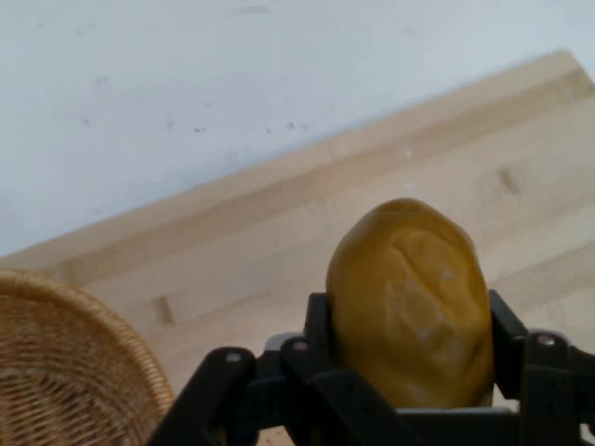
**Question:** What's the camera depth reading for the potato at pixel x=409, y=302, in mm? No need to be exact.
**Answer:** Approximately 147 mm

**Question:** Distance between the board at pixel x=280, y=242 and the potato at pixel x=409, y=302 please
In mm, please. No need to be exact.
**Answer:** Approximately 247 mm

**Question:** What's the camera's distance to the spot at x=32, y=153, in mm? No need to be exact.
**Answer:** Approximately 448 mm

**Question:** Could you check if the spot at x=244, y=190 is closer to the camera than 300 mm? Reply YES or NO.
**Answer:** NO

